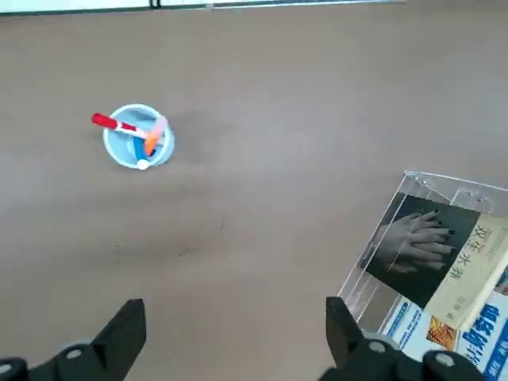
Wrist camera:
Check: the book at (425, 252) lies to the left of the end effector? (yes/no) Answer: no
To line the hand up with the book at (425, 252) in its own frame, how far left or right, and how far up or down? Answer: 278 mm right, 80 mm down
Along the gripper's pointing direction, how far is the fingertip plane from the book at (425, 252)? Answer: about 322 mm
